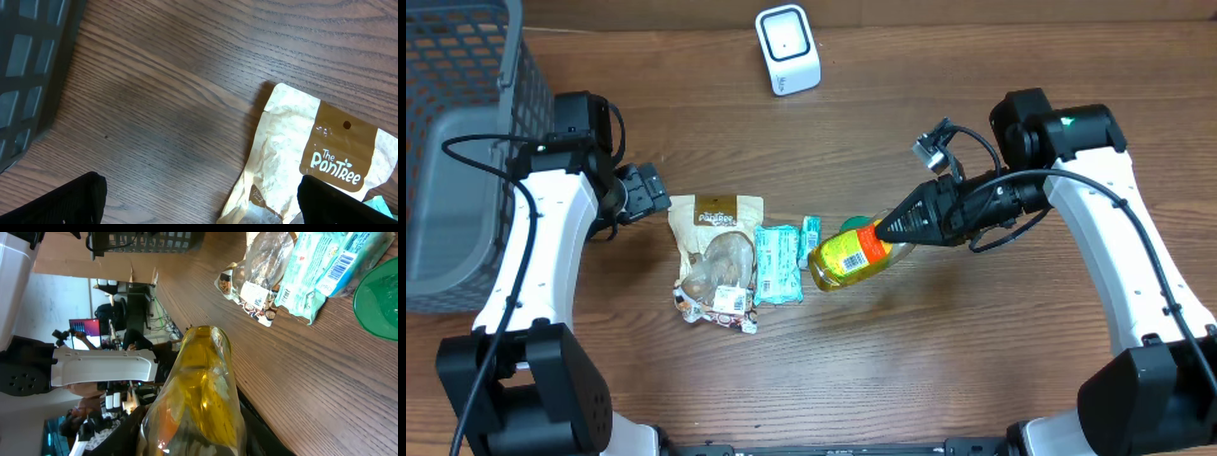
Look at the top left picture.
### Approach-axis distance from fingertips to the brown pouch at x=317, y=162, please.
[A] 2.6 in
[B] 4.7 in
A

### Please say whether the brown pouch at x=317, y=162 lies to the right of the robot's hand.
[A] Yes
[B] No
A

